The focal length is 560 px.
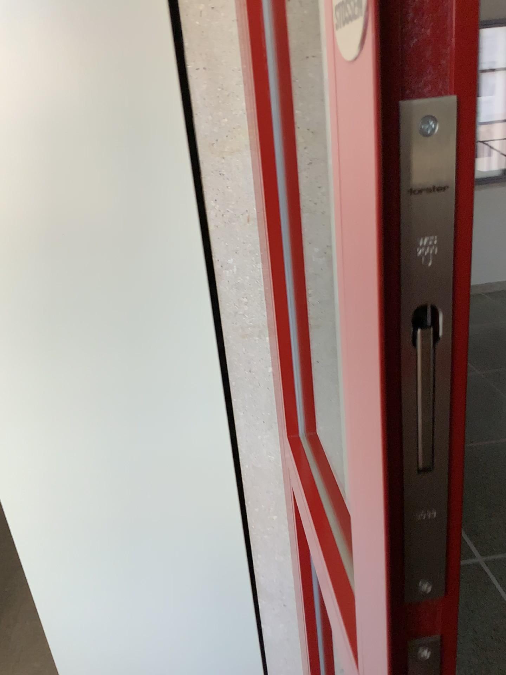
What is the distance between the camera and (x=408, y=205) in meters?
0.29

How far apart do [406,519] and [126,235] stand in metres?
0.80

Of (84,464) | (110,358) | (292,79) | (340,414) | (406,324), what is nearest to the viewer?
(406,324)

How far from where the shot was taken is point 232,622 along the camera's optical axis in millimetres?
1368

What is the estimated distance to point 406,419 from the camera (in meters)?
0.33

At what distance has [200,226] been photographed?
1019 mm

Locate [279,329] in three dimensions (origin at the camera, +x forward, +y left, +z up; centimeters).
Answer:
(81, -4, 0)

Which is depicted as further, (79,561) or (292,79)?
(79,561)

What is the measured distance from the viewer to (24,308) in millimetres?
1062

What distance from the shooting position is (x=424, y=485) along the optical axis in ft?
1.20

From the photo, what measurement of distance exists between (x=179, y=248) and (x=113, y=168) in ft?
0.59

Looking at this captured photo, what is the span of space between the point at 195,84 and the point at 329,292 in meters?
0.39

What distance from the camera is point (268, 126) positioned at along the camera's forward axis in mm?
720

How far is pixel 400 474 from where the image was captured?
34 cm

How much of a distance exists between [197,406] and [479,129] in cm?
200

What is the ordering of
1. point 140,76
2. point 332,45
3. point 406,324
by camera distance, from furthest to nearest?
1. point 140,76
2. point 406,324
3. point 332,45

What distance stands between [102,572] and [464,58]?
4.28 ft

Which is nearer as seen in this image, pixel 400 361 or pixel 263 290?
pixel 400 361

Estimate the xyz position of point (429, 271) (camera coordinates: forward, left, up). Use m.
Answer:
(0.31, -0.10, 0.03)

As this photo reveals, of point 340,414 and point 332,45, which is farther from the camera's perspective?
point 340,414

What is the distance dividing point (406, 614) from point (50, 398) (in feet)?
2.91

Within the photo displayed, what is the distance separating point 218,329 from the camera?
1132mm

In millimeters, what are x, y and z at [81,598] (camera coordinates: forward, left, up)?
(1307, 396, -625)
